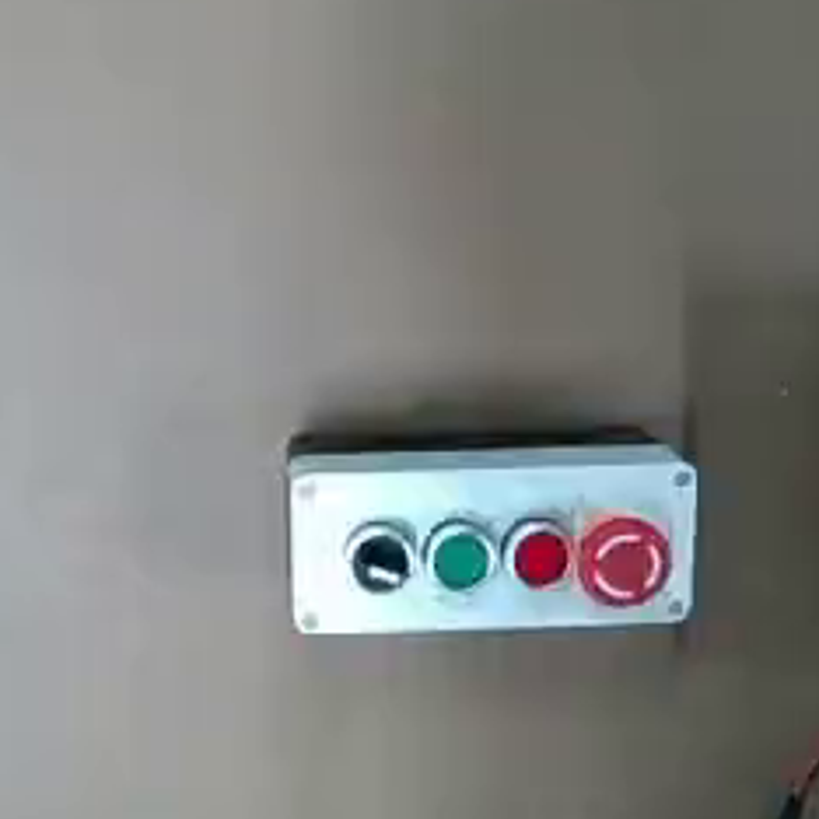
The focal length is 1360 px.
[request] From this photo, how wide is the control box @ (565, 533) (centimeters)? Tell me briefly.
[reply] A grasp on the control box @ (565, 533) requires a jaw opening of about 7.5 centimeters.
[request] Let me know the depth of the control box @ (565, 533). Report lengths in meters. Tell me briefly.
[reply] Seen from the camera, the control box @ (565, 533) lies at a depth of 0.565 meters.
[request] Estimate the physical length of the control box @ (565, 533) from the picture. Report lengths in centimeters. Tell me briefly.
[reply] A ruler laid along the control box @ (565, 533) would read about 16.9 centimeters.
